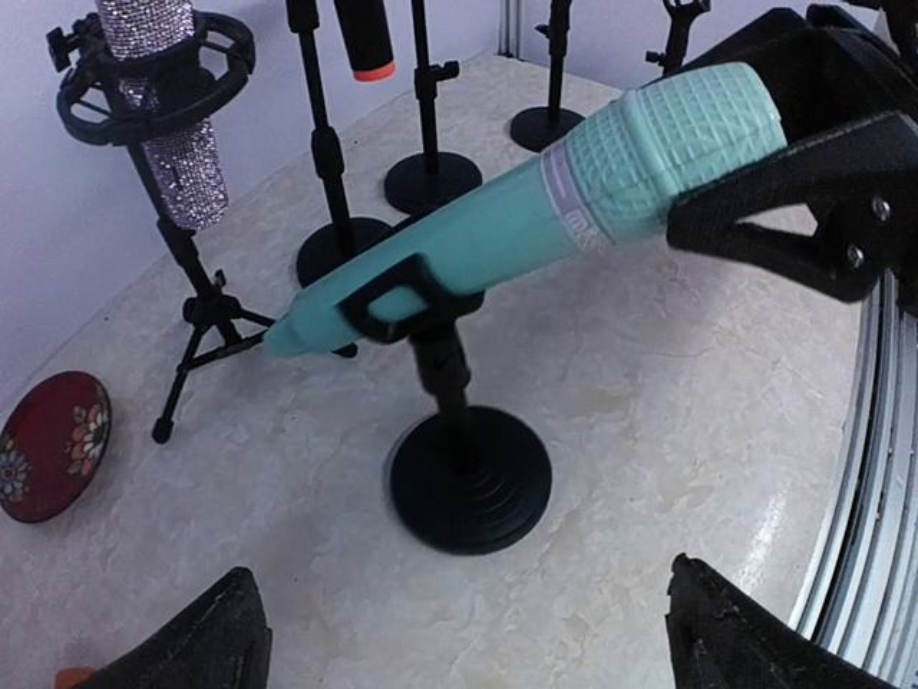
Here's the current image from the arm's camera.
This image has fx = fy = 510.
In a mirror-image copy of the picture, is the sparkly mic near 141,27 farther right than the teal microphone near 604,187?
Yes.
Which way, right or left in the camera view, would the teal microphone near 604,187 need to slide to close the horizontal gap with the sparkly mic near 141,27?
Left.
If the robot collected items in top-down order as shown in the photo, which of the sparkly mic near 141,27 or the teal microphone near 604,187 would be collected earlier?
The sparkly mic.
